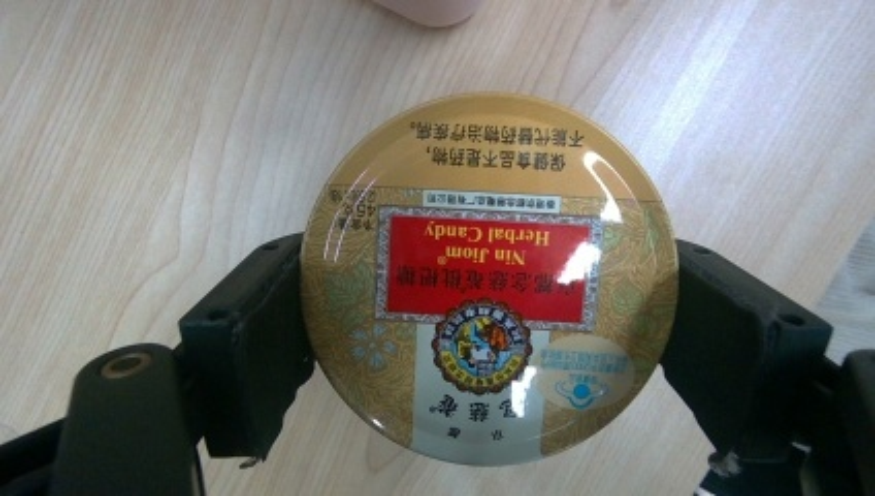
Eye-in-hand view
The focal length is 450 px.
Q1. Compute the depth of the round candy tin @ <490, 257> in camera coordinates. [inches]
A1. 3.2 in

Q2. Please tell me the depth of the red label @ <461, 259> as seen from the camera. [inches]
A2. 3.2 in

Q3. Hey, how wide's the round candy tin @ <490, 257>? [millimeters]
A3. 69 mm

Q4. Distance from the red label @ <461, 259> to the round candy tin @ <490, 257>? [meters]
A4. 0.005 m

